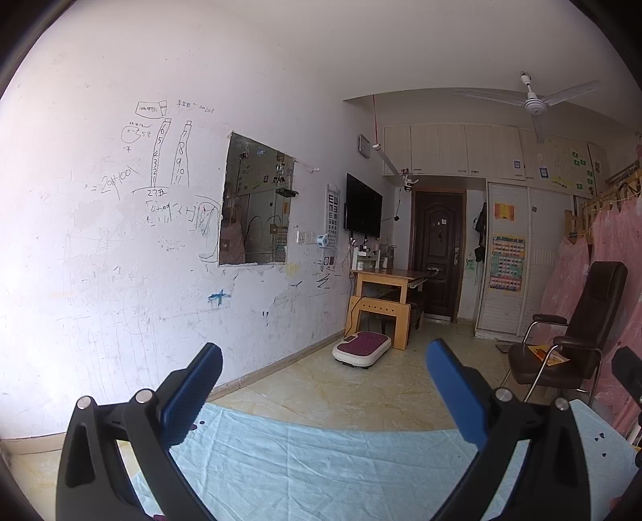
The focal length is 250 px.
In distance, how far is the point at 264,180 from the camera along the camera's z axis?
4.549ft

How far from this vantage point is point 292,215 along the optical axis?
1647mm

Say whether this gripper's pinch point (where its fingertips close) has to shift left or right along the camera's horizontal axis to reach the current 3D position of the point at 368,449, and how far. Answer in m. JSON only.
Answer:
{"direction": "right", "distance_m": 0.045}

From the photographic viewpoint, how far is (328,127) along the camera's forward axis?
1881mm

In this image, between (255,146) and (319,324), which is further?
(319,324)

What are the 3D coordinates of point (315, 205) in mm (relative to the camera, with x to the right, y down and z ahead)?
(-59, -527, 1851)

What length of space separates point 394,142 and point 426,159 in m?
0.524

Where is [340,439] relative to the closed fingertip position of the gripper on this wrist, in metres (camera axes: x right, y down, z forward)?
(0.018, 0.134, 0.079)

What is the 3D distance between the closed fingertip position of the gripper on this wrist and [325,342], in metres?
2.151

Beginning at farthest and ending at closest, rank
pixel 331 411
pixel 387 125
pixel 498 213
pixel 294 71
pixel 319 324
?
pixel 387 125, pixel 498 213, pixel 319 324, pixel 294 71, pixel 331 411

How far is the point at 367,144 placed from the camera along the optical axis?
254.2cm

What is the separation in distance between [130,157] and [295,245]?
1.209 meters

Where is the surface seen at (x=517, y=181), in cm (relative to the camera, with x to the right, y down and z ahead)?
(237.4, -112.6, 215.7)

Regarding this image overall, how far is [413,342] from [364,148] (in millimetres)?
2188

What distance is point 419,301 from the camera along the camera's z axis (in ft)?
7.807

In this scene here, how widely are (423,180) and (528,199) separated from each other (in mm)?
1471

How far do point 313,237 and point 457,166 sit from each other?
2176 mm

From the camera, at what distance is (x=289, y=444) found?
7.95 inches

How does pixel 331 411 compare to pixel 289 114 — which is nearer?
pixel 331 411

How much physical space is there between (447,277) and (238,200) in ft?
10.036

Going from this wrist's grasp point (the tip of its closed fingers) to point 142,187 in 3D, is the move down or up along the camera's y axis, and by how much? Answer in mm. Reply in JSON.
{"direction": "up", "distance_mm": 396}

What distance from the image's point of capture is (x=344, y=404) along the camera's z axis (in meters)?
1.336

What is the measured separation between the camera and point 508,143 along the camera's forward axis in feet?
6.977

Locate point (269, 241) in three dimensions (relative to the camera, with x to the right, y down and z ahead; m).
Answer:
(-0.328, -0.198, 1.497)

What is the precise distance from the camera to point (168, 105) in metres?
0.772

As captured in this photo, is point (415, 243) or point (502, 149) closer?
point (502, 149)

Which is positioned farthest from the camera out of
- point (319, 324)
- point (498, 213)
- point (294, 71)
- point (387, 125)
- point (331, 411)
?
point (387, 125)
